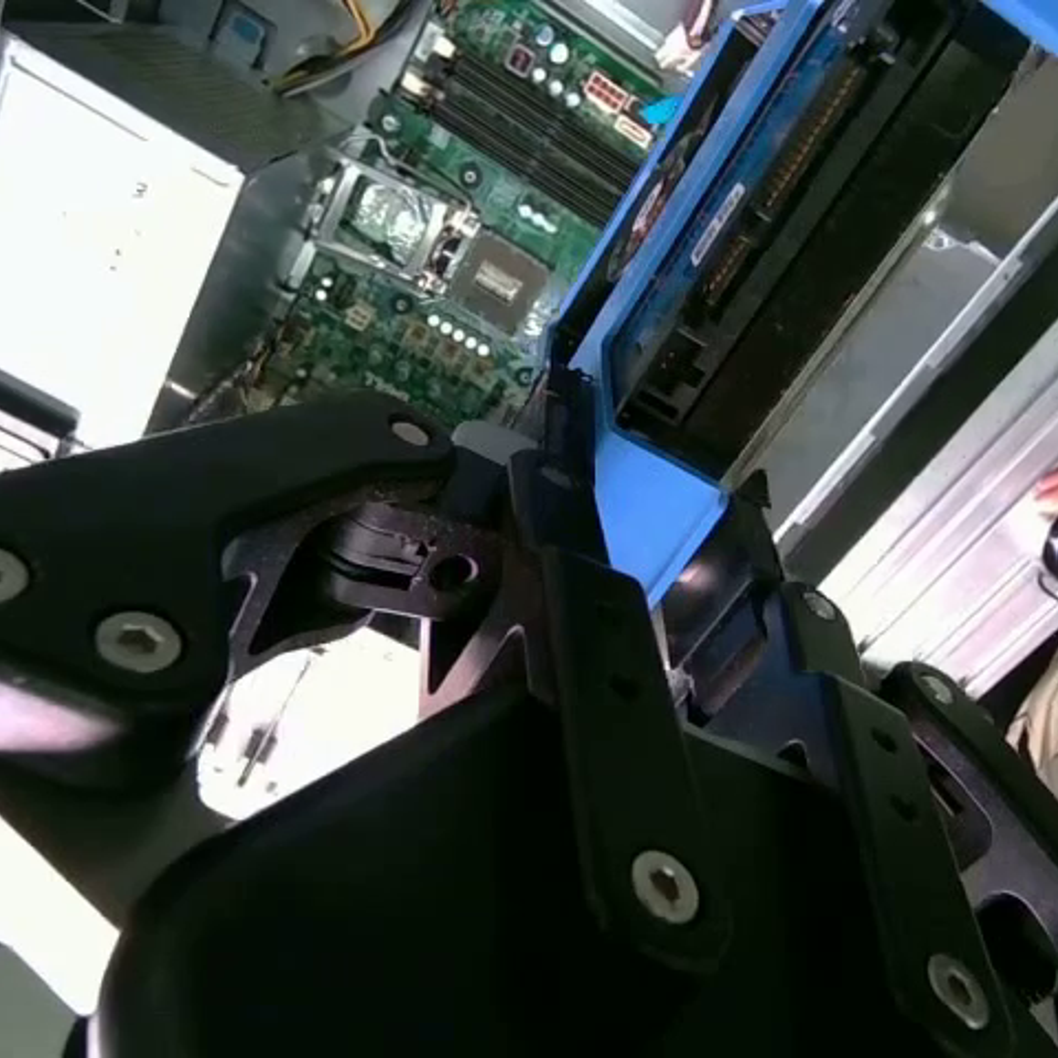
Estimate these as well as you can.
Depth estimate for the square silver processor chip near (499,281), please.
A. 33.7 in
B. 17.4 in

B. 17.4 in

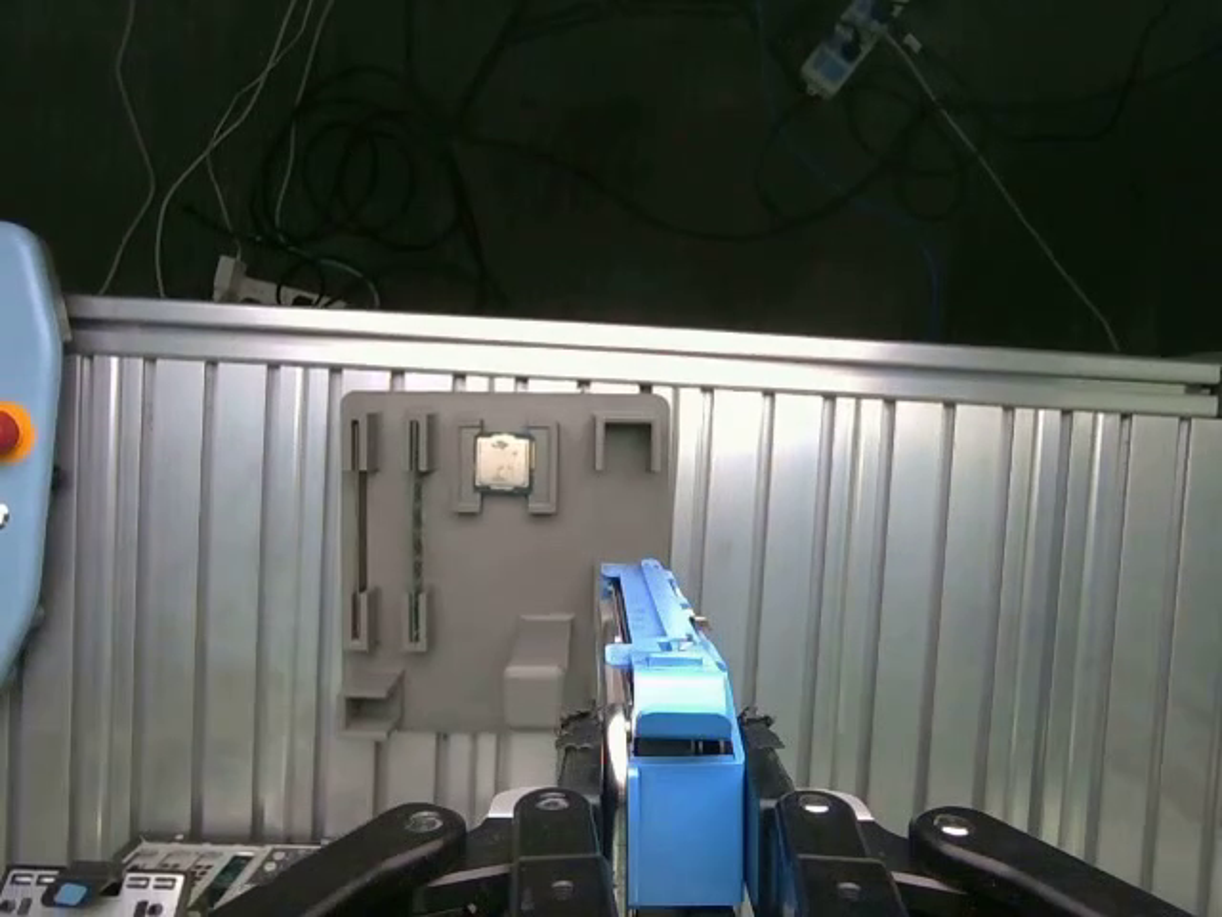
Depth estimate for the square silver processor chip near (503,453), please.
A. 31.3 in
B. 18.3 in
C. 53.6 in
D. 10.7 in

B. 18.3 in

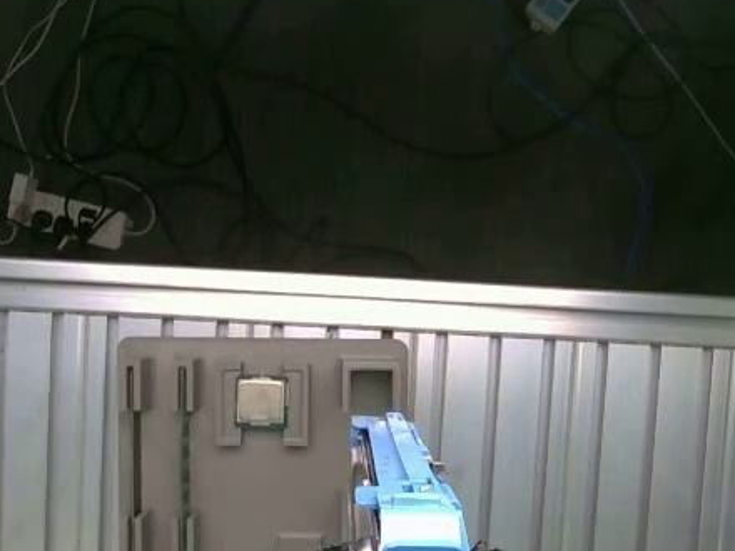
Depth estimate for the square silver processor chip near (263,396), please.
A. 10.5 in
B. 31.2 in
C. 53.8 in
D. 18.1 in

D. 18.1 in

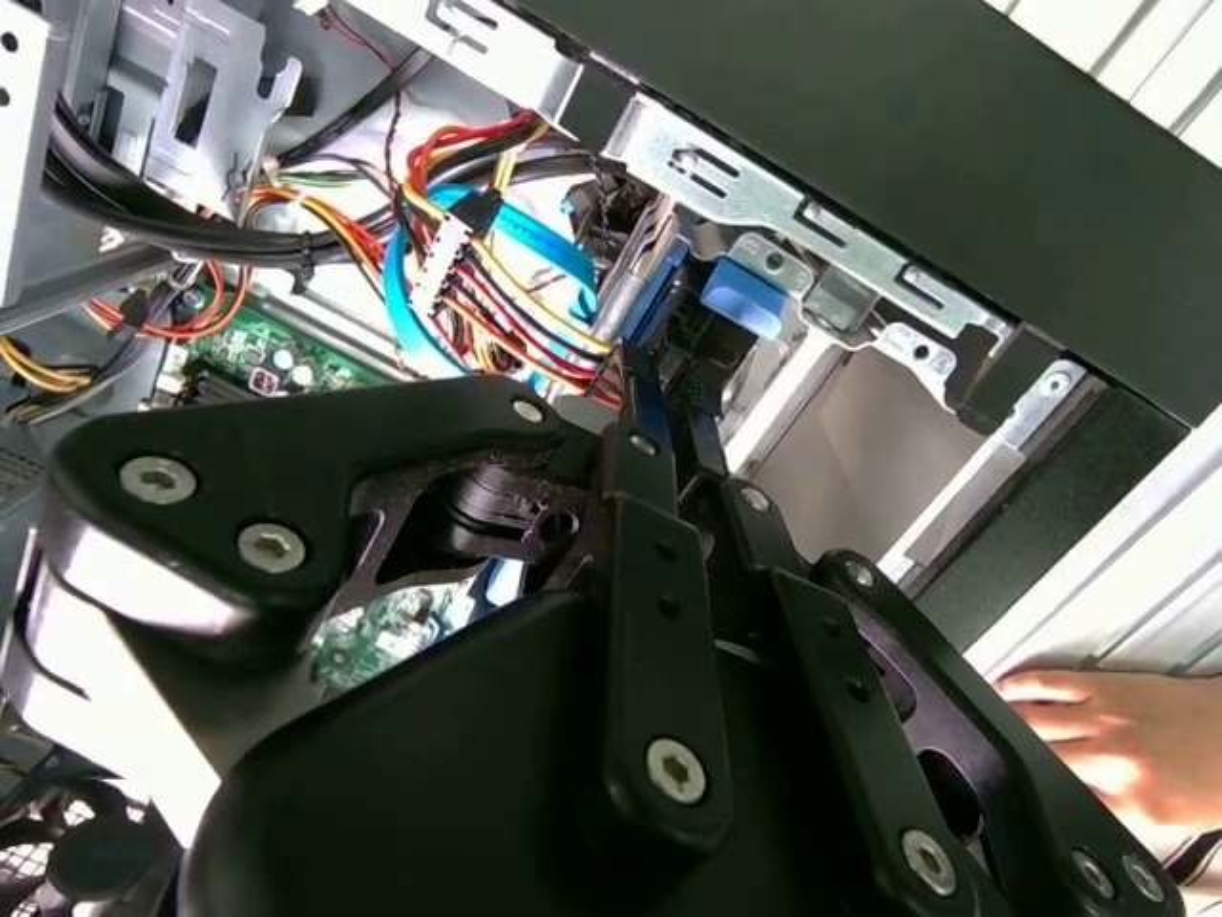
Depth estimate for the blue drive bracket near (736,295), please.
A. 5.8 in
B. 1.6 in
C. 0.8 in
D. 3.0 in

A. 5.8 in

